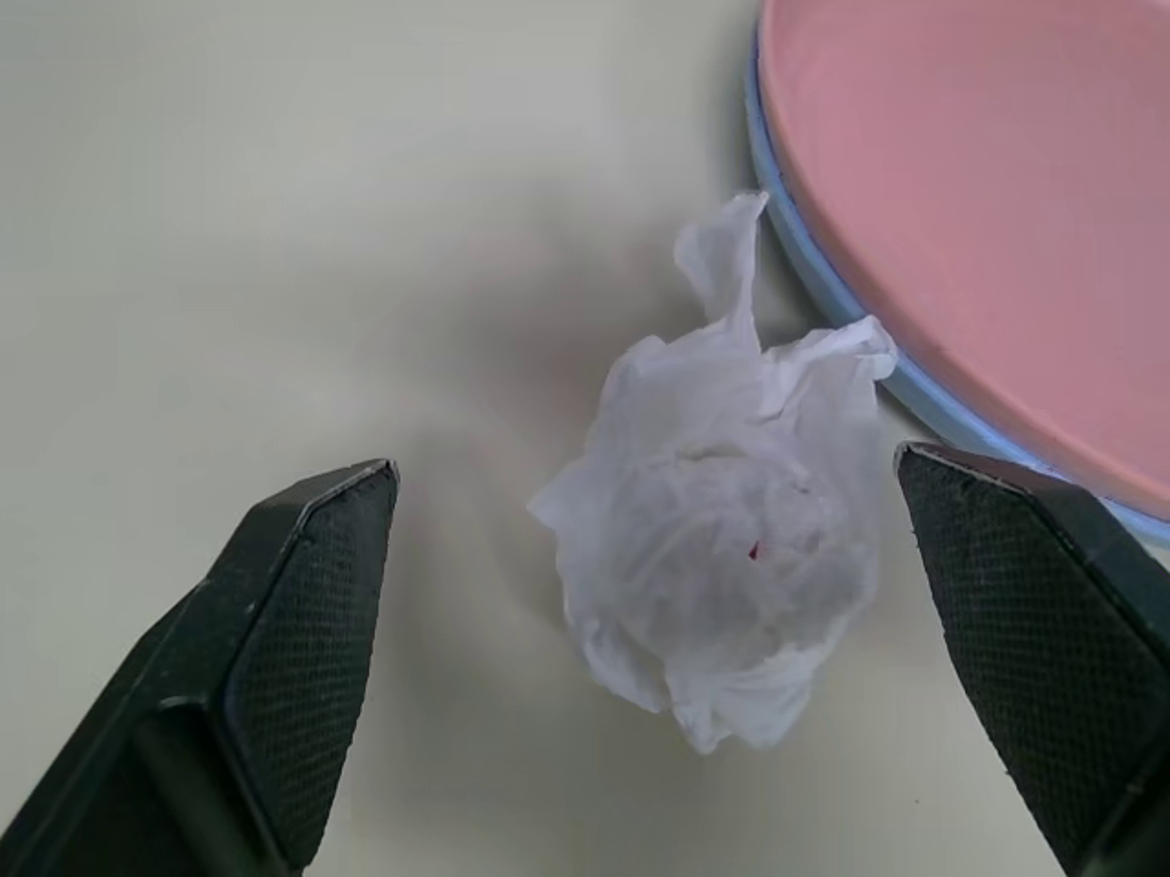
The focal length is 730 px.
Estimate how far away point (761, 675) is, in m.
0.096
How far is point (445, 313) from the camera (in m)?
0.147
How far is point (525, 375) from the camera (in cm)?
14.4
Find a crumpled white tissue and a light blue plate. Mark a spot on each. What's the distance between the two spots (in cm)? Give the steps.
Crumpled white tissue: pixel (715, 547), depth ≈ 9.6 cm
Light blue plate: pixel (805, 238), depth ≈ 14.1 cm
Difference across the image ≈ 6.0 cm
Depth difference = 14.1 − 9.6 = 4.5 cm
Straight-line distance = √(difference across the image² + depth difference²) = √(6.0² + 4.5²) = 7.5 cm
